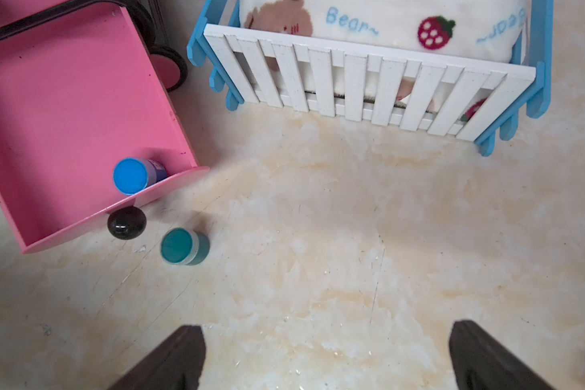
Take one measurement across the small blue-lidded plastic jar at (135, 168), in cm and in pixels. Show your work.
Physical size ≈ 3.0 cm
Edges: (130, 158), (145, 187)
Size in pixels = sqrt((145 - 130)^2 + (187 - 158)^2) = 33 px
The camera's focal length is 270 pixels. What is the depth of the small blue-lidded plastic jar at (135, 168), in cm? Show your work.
Distance = focal length * physical size / size in pixels = 270 * 3.0 / 33 = 24.5 cm
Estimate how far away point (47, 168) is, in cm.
27.2
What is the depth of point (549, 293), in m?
0.257
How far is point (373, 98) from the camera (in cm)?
27.4
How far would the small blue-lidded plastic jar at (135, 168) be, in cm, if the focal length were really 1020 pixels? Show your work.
Distance = focal length * physical size / size in pixels = 1020 * 3.0 / 33 = 92.7 cm
